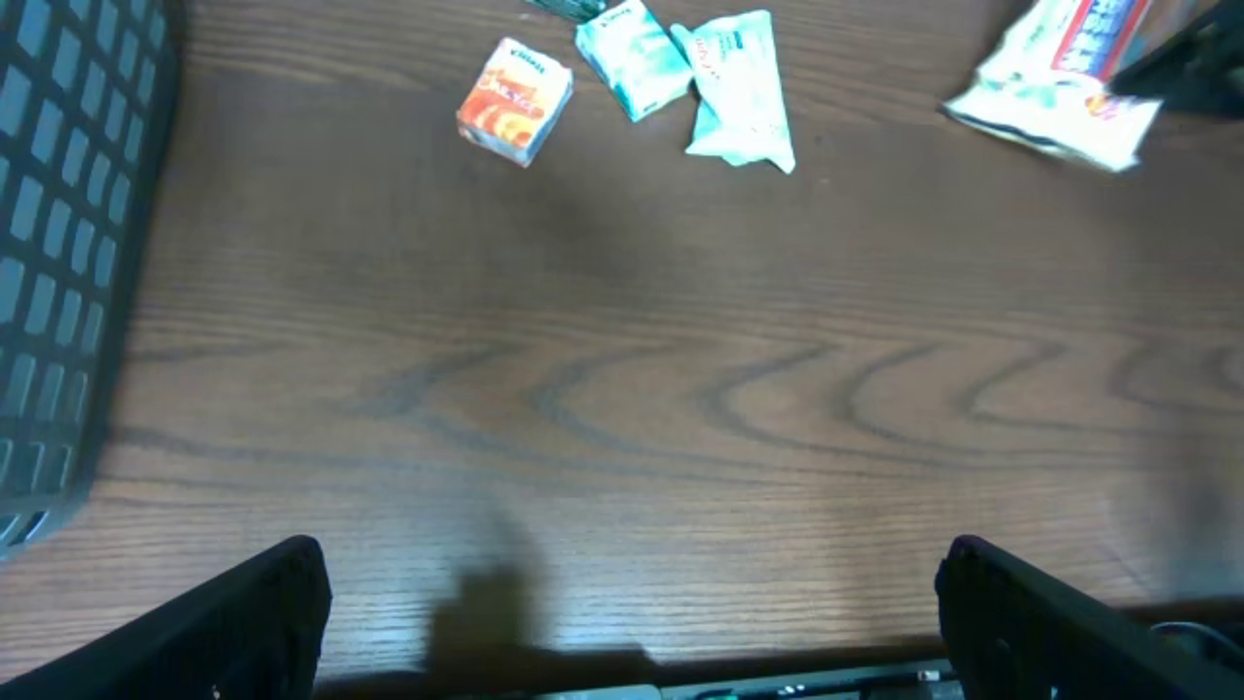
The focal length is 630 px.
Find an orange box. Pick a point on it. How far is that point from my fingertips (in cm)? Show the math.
Where the fingertips would meet: pixel (619, 575), depth ≈ 9.5 cm
Orange box: pixel (525, 86), depth ≈ 42.1 cm
Ahead = object depth - fingertip depth = 42.1 - 9.5 = 32.6 cm
Right of the fingertips ≈ -6.6 cm
Down from the fingertips ≈ -21.1 cm
Distance = √(ahead² + right² + down²) = √(32.6² + (-6.6)² + (-21.1)²) = 39.4 cm
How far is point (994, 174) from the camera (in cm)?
51.0
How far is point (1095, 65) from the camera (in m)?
0.502
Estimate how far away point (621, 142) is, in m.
0.455
